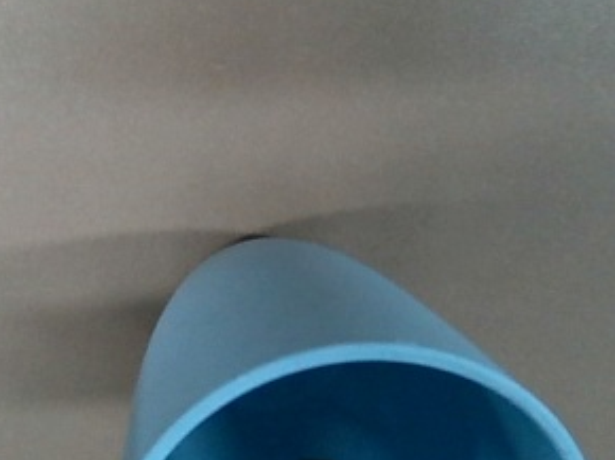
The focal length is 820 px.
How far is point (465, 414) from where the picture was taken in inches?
6.89

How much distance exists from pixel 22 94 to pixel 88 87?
17 millimetres

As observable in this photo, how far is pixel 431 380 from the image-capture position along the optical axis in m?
0.191

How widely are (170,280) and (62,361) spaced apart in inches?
1.49

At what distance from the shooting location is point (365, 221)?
22.8 cm

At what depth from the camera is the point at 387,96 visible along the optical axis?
0.722 feet

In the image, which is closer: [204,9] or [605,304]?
[204,9]

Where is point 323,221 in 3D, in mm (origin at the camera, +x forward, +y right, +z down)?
(225, 4, -2)

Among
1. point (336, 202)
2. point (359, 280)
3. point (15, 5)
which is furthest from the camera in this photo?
point (336, 202)

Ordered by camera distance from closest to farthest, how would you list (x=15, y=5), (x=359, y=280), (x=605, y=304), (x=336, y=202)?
(x=359, y=280) < (x=15, y=5) < (x=336, y=202) < (x=605, y=304)

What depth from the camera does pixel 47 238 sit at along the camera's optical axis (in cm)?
21.1

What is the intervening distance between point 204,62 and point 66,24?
3.6cm

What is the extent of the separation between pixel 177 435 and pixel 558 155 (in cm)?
15.4

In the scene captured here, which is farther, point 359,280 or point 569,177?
point 569,177

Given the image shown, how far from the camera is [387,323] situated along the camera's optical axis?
135mm

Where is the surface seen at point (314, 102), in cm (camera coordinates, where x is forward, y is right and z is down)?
(21.7, 0.1, -3.3)

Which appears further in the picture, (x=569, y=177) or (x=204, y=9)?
(x=569, y=177)

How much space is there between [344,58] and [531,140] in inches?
2.22

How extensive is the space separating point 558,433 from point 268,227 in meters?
0.110

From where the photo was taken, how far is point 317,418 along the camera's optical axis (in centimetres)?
22.2

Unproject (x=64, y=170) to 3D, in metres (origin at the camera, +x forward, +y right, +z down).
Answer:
(0.208, -0.063, -0.016)

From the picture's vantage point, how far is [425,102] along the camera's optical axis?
0.223m

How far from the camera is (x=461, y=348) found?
132 mm
